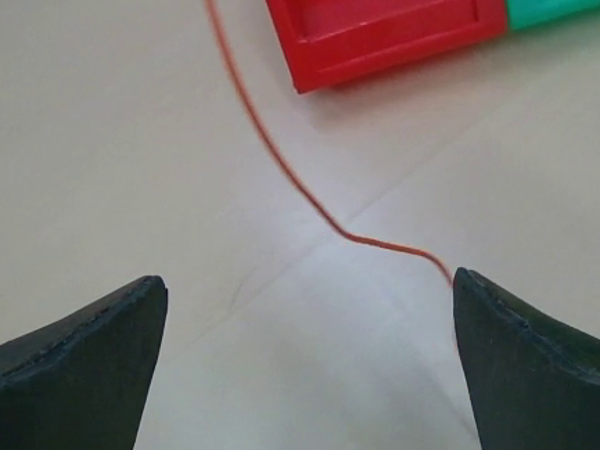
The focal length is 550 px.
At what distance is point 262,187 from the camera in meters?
0.32

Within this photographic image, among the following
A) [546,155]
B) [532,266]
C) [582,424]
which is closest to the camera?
[582,424]

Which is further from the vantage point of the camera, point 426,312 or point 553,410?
point 426,312

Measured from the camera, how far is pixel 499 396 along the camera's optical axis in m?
0.11

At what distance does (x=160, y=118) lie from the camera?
0.36 metres

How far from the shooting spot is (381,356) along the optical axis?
0.26 metres

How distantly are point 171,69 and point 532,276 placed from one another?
0.874ft

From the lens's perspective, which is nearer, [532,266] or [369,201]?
[532,266]

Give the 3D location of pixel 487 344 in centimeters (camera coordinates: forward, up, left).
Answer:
(11.7, -2.6, -4.0)

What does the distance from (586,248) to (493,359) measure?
17.4 centimetres

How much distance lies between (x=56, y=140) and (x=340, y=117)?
7.70 inches

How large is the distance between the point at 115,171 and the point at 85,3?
0.17m

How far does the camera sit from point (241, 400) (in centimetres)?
26.8

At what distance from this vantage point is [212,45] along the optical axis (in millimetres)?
376

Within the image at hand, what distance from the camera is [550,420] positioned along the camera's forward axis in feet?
0.27

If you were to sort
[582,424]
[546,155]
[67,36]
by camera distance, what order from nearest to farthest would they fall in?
[582,424] < [546,155] < [67,36]

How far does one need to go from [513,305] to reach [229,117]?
0.26m

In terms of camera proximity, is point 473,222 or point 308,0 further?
point 308,0

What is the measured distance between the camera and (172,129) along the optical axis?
35.3 centimetres

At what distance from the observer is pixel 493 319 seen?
11.2 centimetres

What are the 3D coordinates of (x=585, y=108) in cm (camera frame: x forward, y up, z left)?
(28.5, 6.3, -15.3)

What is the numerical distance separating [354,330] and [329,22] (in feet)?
0.66

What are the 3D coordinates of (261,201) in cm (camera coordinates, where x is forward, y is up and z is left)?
(31.3, 1.3, 2.2)
